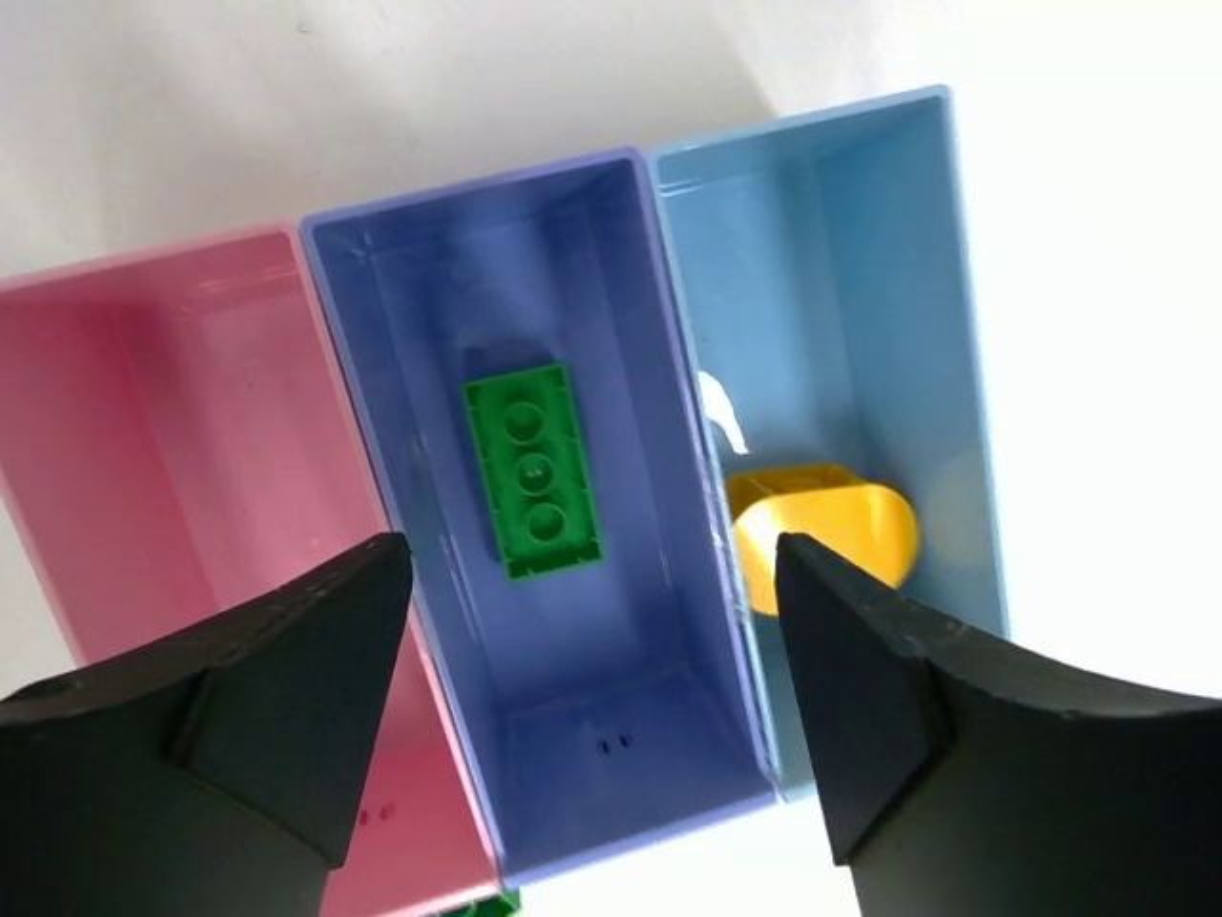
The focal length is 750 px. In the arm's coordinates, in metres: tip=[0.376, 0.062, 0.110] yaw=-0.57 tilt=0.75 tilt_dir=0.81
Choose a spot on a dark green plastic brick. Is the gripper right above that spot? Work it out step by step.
Dark green plastic brick: pixel (524, 411)
Going straight down, the gripper lands at: (549, 481)
Error right in the image ≈ -0.008 m
Error up in the image ≈ 0.021 m
Image right, in the arm's axes = (cos(yaw), sin(yaw)) = (cos(-0.57), sin(-0.57)) = (0.842, -0.540)
Image up, in the arm's axes = (-sin(yaw), cos(yaw)) = (0.540, 0.842)
Move = error right · image right + error up · image up = -0.008 · (0.842, -0.540) + 0.021 · (0.540, 0.842) = (0.005, 0.022) m
Goal = tip + move = (0.376, 0.062) + (0.005, 0.022) = (0.381, 0.084) m
Distance to move = √(0.005² + 0.022²) = 0.023 m
Lined up (within 0.02 m)? 0.023 ≥ 0.02, so no
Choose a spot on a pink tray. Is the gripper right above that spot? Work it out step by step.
Pink tray: pixel (184, 469)
Going straight down, the gripper lands at: (549, 481)
Error right in the image ≈ -0.108 m
Error up in the image ≈ 0.006 m
Image right, in the arm's axes = (cos(yaw), sin(yaw)) = (cos(-0.57), sin(-0.57)) = (0.842, -0.540)
Image up, in the arm's axes = (-sin(yaw), cos(yaw)) = (0.540, 0.842)
Move = error right · image right + error up · image up = -0.108 · (0.842, -0.540) + 0.006 · (0.540, 0.842) = (-0.088, 0.063) m
Goal = tip + move = (0.376, 0.062) + (-0.088, 0.063) = (0.288, 0.125) m
Distance to move = √((-0.088)² + 0.063²) = 0.108 m
Lined up (within 0.02 m)? 0.108 ≥ 0.02, so no
